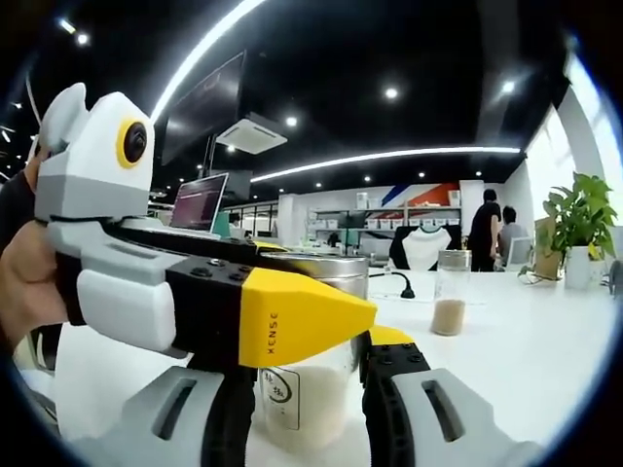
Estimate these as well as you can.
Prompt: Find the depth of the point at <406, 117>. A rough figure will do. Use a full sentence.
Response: The estimated depth of the point at <406, 117> from the camera is 271 centimeters.

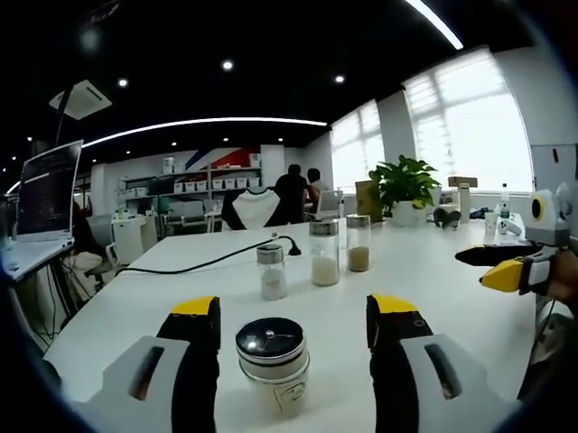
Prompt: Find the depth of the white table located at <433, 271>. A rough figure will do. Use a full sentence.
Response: The estimated depth of the white table located at <433, 271> from the camera is 32 centimeters.

